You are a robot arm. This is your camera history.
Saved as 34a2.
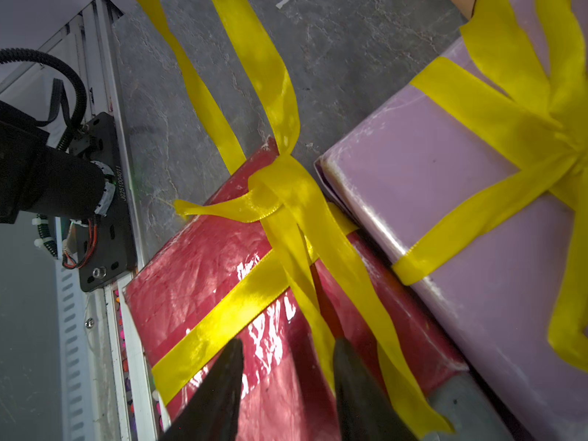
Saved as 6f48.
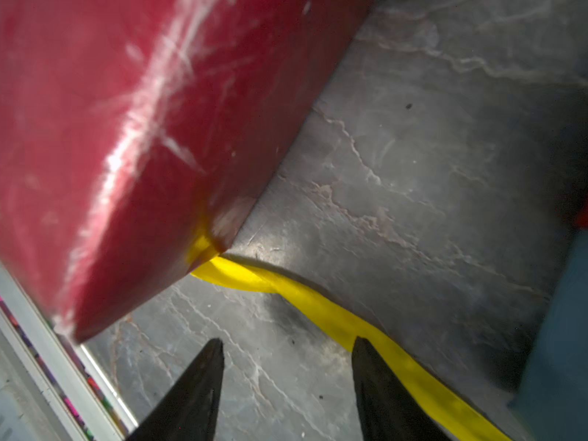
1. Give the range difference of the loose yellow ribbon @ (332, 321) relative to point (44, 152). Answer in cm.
6.9 cm
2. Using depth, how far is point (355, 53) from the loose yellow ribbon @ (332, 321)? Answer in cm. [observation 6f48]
11.1 cm
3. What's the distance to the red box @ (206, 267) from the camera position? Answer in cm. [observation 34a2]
13.8 cm
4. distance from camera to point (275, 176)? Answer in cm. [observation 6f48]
11.7 cm
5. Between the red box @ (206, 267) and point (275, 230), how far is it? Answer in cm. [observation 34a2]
4.6 cm
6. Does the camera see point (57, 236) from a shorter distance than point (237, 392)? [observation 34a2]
no
